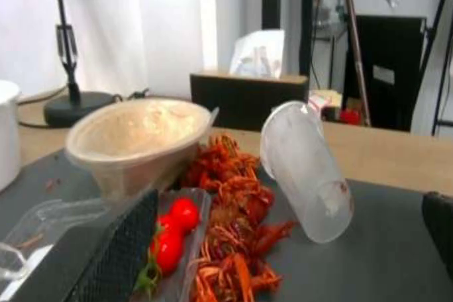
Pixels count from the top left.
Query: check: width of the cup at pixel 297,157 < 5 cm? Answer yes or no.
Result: no
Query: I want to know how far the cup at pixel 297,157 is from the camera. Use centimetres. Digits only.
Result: 37.9
